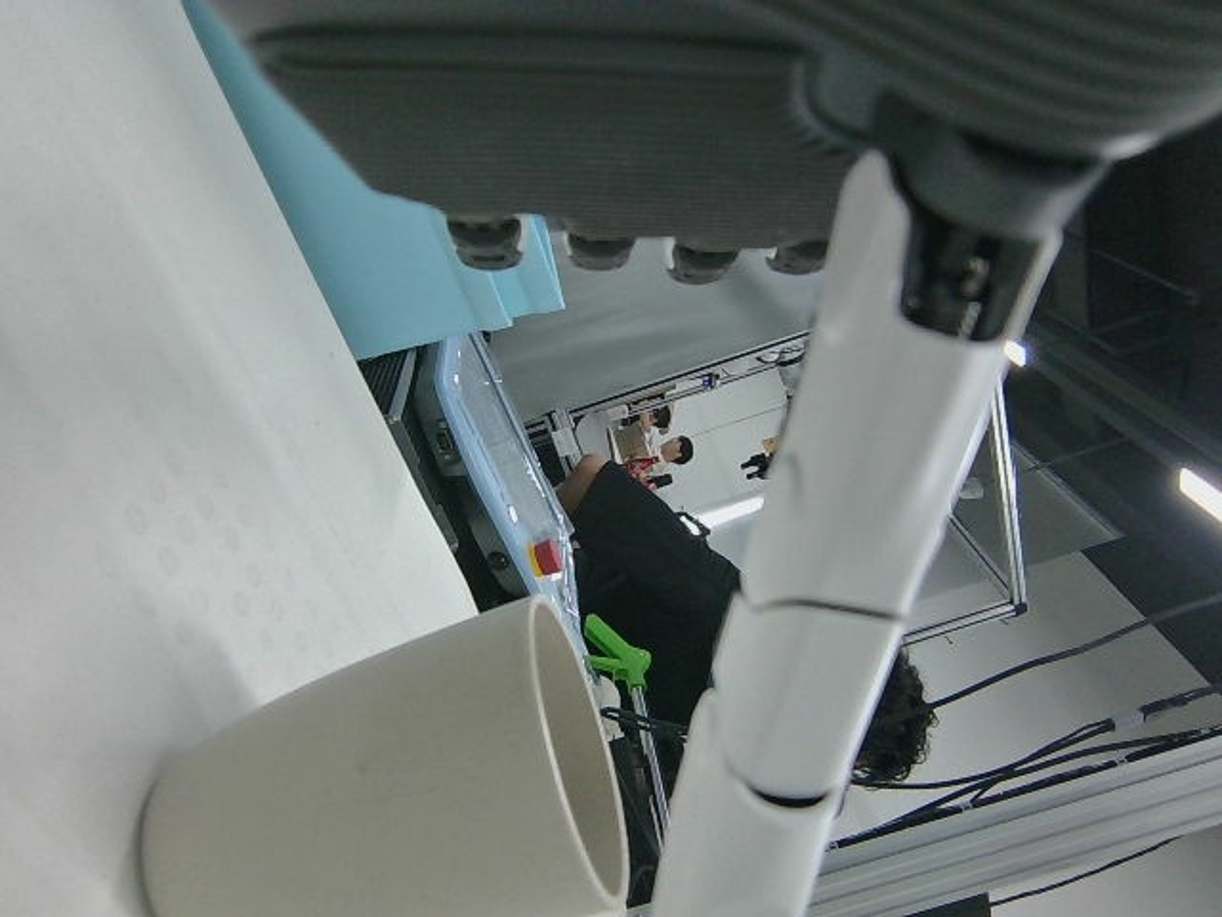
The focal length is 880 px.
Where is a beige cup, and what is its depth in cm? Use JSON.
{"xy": [430, 782], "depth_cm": 19.0}
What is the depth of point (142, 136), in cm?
32.9
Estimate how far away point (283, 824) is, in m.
0.198
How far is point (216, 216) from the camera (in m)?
0.371
